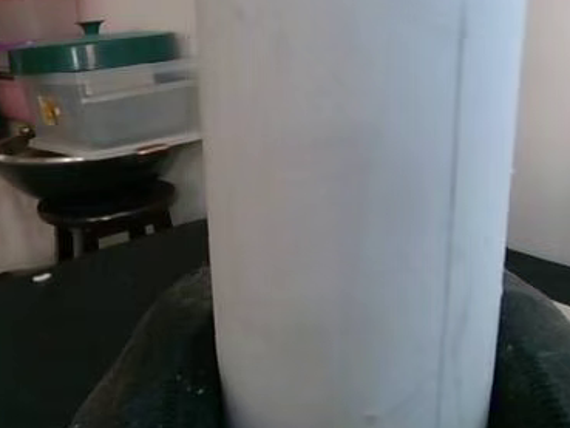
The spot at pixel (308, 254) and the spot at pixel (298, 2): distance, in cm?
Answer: 2.2 centimeters
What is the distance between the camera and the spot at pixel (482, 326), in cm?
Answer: 6.1 centimeters
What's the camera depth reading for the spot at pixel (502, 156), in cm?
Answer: 5.8 centimeters
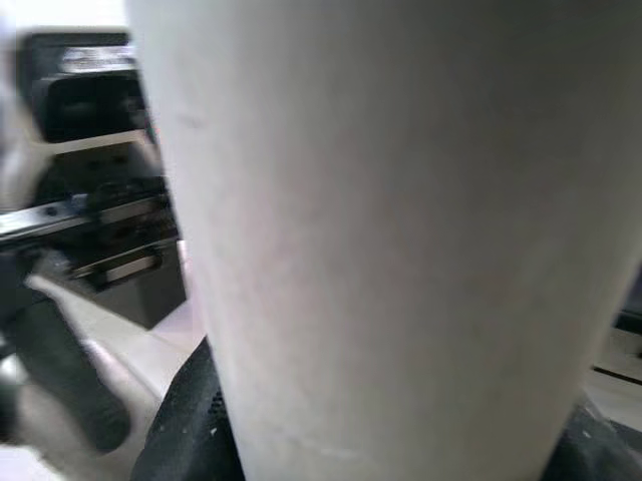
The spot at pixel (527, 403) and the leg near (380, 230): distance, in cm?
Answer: 3.7 centimeters
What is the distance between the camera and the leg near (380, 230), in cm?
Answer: 4.9 centimeters
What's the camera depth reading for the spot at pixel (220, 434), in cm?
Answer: 6.4 centimeters
